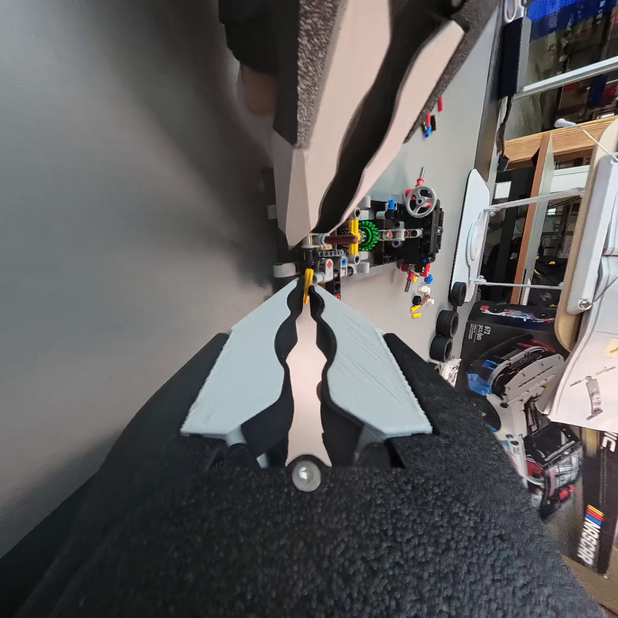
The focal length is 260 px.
<question>Please report the distance between the lens and the surface at <549, 142>. Give it in inches. Roughly is fine.</question>
<answer>approximately 53in</answer>
<question>Please report the distance between the lens and the surface at <614, 217>. Give it in inches. Roughly is fine.</question>
<answer>approximately 13in</answer>
<question>Please report the distance between the lens and the surface at <156, 124>. Give it in inches. Roughly is fine.</question>
<answer>approximately 4in</answer>
<question>Please report the distance between the lens and the surface at <367, 325>. Give it in inches. Roughly is fine.</question>
<answer>approximately 4in</answer>
<question>Please report the distance between the lens and the surface at <435, 372>. Give it in inches. Roughly is fine.</question>
<answer>approximately 3in</answer>
